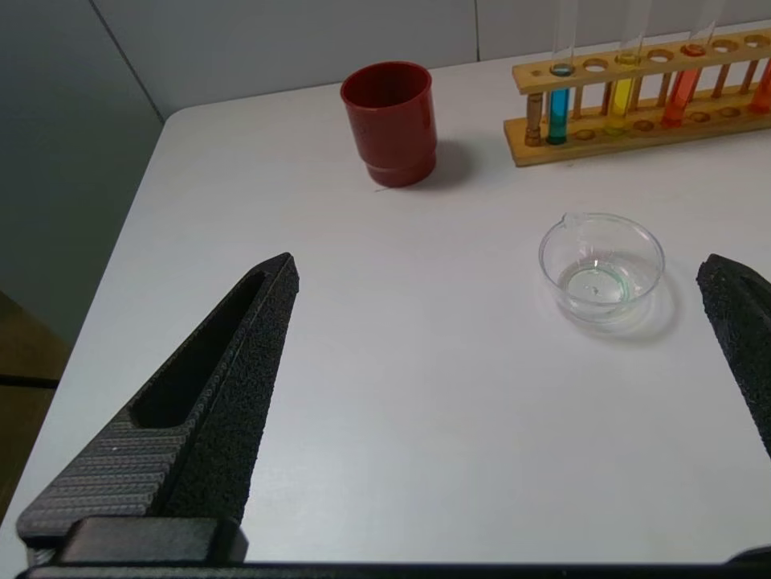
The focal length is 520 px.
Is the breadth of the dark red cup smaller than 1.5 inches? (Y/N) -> N
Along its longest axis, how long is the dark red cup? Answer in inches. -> Around 4.5 inches long.
